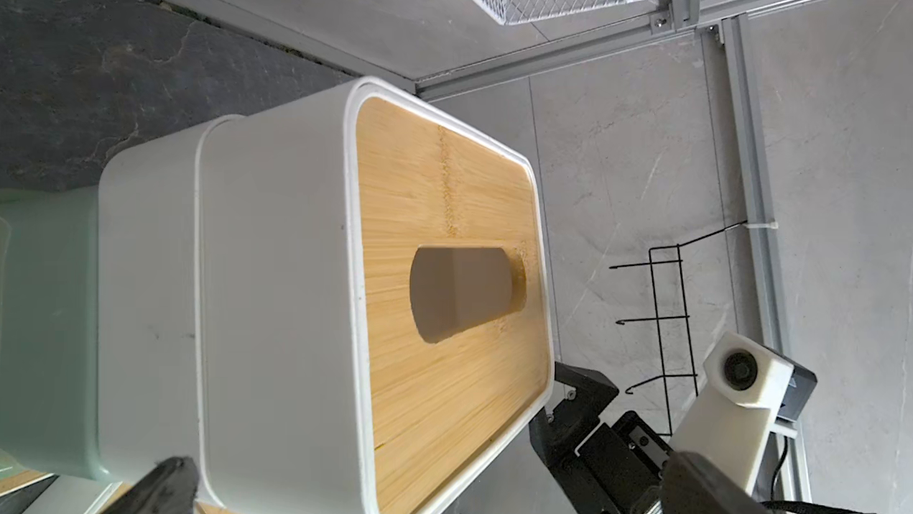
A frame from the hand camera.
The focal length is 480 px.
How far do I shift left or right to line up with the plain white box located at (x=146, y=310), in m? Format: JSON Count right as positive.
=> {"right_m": -0.096}
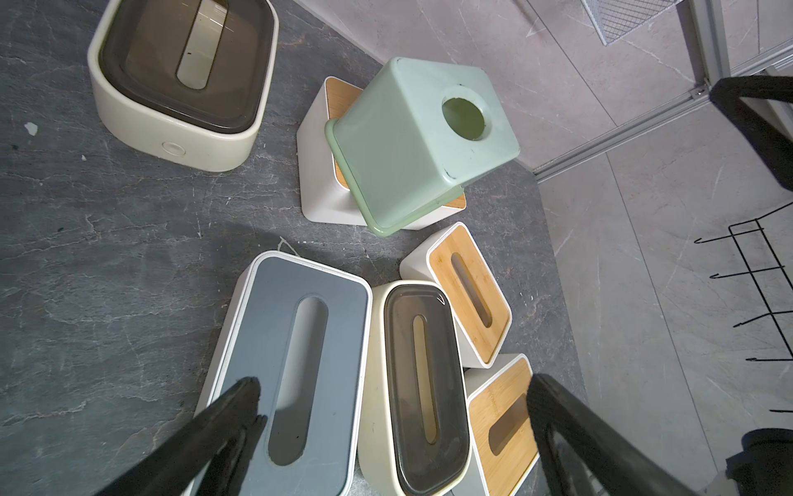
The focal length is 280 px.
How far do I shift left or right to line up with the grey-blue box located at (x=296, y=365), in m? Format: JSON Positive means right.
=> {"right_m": -0.085}
